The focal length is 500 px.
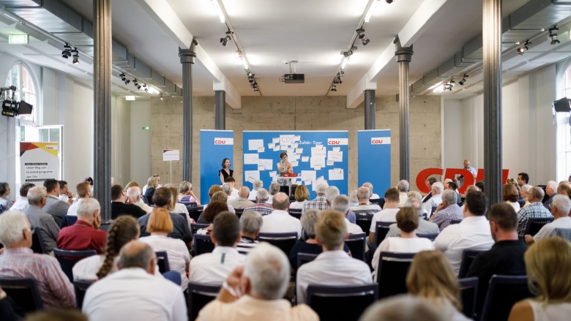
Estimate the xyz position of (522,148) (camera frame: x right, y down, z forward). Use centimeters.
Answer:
(733, -36, 1536)

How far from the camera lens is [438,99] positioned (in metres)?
20.3

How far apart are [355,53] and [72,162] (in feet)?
29.8

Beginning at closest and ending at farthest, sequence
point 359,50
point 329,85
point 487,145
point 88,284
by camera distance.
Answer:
point 88,284 < point 487,145 < point 359,50 < point 329,85

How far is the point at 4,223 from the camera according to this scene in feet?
10.6

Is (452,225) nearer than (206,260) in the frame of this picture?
No

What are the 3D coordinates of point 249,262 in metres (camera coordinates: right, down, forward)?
(-0.14, 0.42, 2.03)

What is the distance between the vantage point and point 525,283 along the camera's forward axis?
298 cm

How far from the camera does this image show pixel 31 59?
1255 centimetres

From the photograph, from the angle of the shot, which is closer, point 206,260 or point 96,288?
point 96,288

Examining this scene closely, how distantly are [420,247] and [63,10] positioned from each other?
7378 mm

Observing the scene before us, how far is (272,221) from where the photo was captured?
5426 millimetres

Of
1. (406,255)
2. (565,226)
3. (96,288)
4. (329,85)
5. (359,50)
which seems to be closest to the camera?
(96,288)

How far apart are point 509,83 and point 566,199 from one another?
41.0 feet

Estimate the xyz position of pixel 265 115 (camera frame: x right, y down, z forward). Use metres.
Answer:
(-0.85, -1.88, 20.86)

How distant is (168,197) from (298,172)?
31.0 ft

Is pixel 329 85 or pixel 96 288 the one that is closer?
pixel 96 288

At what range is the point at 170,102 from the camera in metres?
20.3

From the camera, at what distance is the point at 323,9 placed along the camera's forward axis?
9609 millimetres

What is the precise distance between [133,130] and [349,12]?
13.4m

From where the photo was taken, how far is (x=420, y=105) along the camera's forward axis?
20.3 meters

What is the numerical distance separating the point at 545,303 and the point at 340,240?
1236 millimetres

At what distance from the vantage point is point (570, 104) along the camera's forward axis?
12.6 metres
